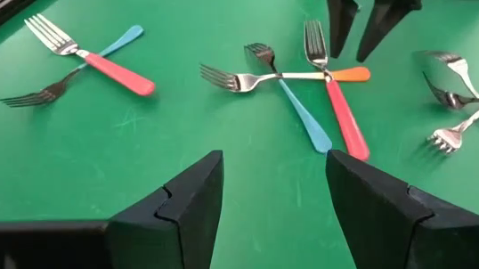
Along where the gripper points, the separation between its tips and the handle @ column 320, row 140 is 0.16 m.
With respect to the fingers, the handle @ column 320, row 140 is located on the right.
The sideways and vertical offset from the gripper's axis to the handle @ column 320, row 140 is 0.06 m to the right and 0.07 m down.
